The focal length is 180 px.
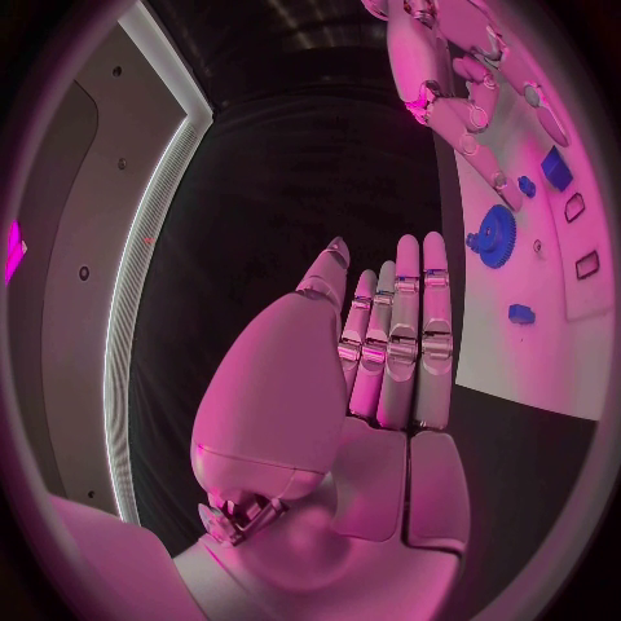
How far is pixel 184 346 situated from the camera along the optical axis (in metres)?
0.680

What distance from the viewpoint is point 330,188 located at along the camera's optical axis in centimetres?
63.2

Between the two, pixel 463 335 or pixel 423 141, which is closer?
pixel 463 335

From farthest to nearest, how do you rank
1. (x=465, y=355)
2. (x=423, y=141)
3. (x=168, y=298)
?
(x=168, y=298), (x=423, y=141), (x=465, y=355)

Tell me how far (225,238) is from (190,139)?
39.75 inches

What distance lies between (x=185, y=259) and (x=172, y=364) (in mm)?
433

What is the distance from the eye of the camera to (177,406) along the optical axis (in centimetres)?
64.0

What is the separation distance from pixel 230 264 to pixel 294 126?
2.242 ft

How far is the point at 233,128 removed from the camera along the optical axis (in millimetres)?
871

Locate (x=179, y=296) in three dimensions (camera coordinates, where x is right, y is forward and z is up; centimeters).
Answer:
(-67.5, 73.1, 5.8)

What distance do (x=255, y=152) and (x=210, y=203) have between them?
33.0cm

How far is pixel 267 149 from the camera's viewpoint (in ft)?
2.447

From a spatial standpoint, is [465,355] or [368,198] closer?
[465,355]

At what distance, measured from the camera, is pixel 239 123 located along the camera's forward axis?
0.866 metres

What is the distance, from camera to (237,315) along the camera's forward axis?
2.094 feet

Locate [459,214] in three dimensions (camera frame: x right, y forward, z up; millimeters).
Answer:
(260, 227, 138)

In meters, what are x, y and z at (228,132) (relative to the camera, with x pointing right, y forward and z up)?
(-0.584, 0.879, 0.985)

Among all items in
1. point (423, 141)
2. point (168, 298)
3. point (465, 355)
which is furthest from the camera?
point (168, 298)

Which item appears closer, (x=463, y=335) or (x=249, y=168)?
(x=463, y=335)

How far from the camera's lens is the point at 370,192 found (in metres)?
0.596

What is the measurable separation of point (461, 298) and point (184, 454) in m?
1.089

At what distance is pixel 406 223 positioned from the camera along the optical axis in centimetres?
55.1

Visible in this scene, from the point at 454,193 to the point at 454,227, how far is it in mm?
64
